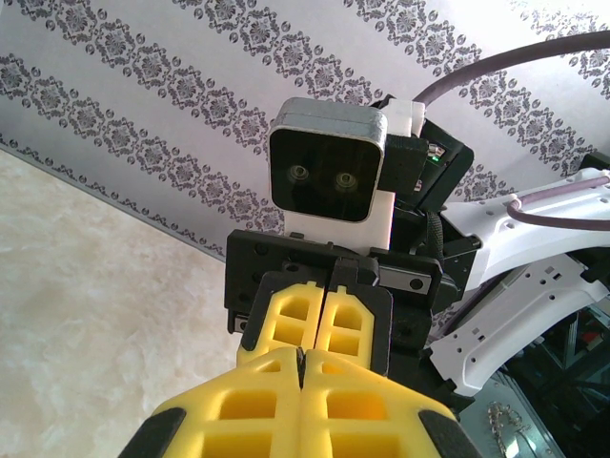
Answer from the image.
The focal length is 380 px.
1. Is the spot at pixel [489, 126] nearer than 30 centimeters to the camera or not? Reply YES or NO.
NO
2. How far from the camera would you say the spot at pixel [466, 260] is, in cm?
27.8 centimeters
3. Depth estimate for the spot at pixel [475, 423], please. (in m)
0.692 meters
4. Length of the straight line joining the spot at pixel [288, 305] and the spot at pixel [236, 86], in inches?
21.1 inches
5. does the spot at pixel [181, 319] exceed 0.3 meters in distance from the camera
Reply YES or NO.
YES
